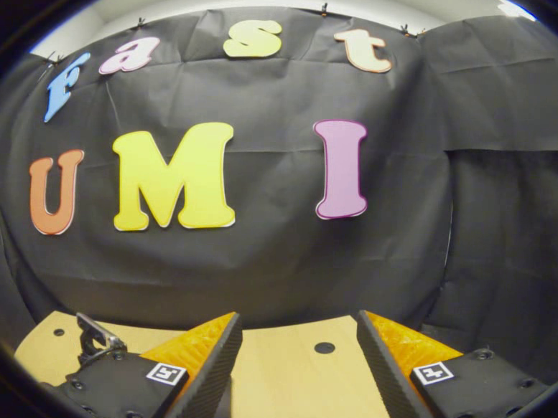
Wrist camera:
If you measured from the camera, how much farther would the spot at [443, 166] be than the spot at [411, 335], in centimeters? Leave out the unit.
56.1

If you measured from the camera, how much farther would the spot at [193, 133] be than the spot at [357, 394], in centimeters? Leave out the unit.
30.0

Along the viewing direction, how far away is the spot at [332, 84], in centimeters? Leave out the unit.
66.3

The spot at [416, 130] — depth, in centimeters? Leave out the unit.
65.1

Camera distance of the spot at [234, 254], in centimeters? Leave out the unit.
59.3

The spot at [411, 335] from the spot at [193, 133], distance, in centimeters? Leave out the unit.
67.8

